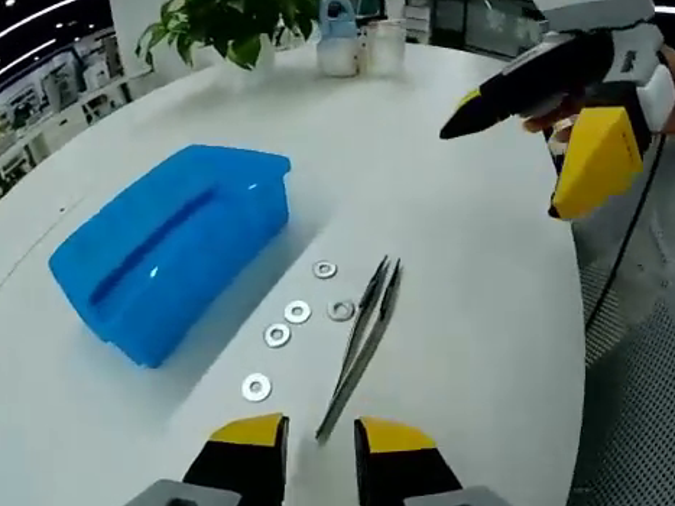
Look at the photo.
Where along the depth axis is the point at x=103, y=78, counting from the camera?
Answer: 1.955 m
does the point at x=266, y=305 exceed 0.1 m in distance from the camera
True or false?
Answer: true
Which is farther away in this picture, the point at x=119, y=490 or the point at x=285, y=13?
Answer: the point at x=285, y=13
The tweezers at x=357, y=337 vs the point at x=168, y=152, which is nearer the lens?
Answer: the tweezers at x=357, y=337
Could you check which is nearer to the camera, the point at x=370, y=281 or the point at x=567, y=194?
Answer: the point at x=567, y=194
Guess how far the washers at x=297, y=312 is from the lens.
Answer: 0.180 m
